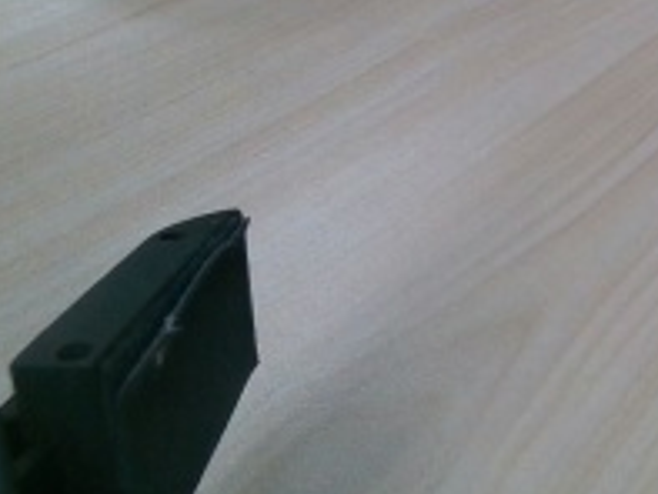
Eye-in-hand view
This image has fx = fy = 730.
Can you see whether pixel 642,438 or pixel 442,151 is farther from the camera? Answer: Pixel 442,151.
How far is pixel 161,135 from where the picture was taken? Answer: ~173 mm.
Could you tell me how far apart pixel 626,298 and pixel 322,135 really are? Answer: ~83 mm.
Checking: how far is pixel 222,368 from my camera right now? Answer: ~94 mm.
